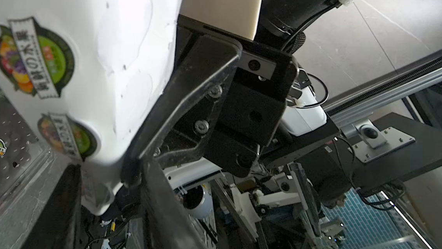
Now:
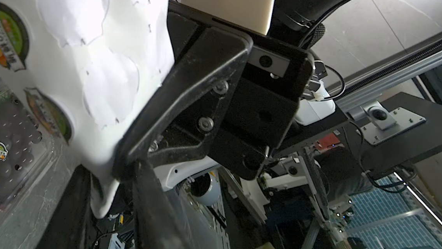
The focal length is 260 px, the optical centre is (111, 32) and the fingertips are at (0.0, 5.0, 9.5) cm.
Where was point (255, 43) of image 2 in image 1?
[244, 49]
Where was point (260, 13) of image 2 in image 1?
[247, 20]
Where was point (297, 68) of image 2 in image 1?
[282, 71]
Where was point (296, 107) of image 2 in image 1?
[283, 107]
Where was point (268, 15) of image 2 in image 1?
[255, 23]
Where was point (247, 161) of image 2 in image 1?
[240, 159]
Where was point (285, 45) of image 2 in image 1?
[271, 50]
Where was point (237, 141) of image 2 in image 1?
[230, 141]
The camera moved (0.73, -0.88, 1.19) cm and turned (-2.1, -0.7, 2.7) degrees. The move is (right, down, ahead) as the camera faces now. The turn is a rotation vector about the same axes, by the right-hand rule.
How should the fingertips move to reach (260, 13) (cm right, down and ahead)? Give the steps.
Same point in image 1: (247, 20)
Lens distortion: small
Corrected for the turn = (247, 20) rotated by (2.1, 0.7, -2.7) degrees = (251, 4)
Shift in x = 251 - 260 = -9 px, too small to triangulate
Depth by eye ≈ 13.1 cm
Right of the camera = (x - centre x) · depth / focal length = (260 - 111) · 13.1 / 260 = 7.5 cm
Down from the camera = (y - centre y) · depth / focal length = (13 - 32) · 13.1 / 260 = -1.0 cm
From the fingertips = (right, down, depth) - fingertips = (7.5, -1.0, 13.1) - (0.0, 5.0, 9.5) = (7.5, -6.0, 3.6) cm
Between the fingers? no
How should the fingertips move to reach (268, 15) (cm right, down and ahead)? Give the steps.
Same point in image 1: (255, 23)
Lens distortion: small
Corrected for the turn = (255, 23) rotated by (2.1, 0.7, -2.7) degrees = (259, 6)
Shift in x = 259 - 268 = -9 px, too small to triangulate
Depth by eye ≈ 13.2 cm
Right of the camera = (x - centre x) · depth / focal length = (268 - 111) · 13.2 / 260 = 8.0 cm
Down from the camera = (y - centre y) · depth / focal length = (15 - 32) · 13.2 / 260 = -0.9 cm
From the fingertips = (right, down, depth) - fingertips = (8.0, -0.9, 13.2) - (0.0, 5.0, 9.5) = (8.0, -5.9, 3.7) cm
Between the fingers? no
